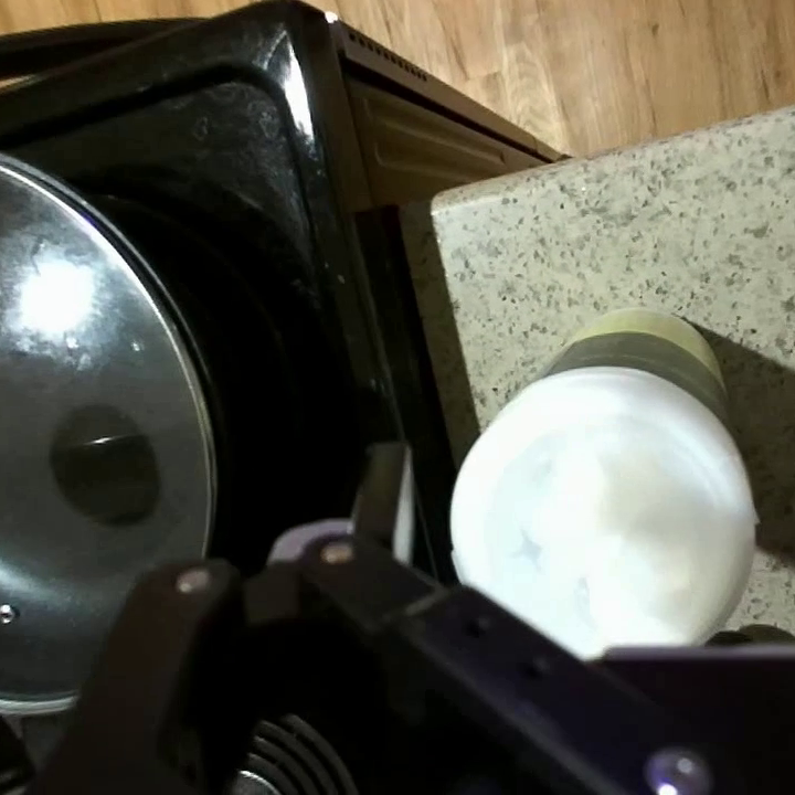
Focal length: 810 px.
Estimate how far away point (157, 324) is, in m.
0.326
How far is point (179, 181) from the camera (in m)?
0.397
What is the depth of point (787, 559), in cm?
41.9
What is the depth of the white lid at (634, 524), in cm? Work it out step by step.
Physical span ≈ 8.0 cm
Opposite edges: (487, 430), (740, 593)
Span in the image = √((740 − 487)² + (593 − 430)²) = 301 px
Depth = focal length × physical span ÷ span in the image = 810 × 8.0 ÷ 301 = 21.5 cm
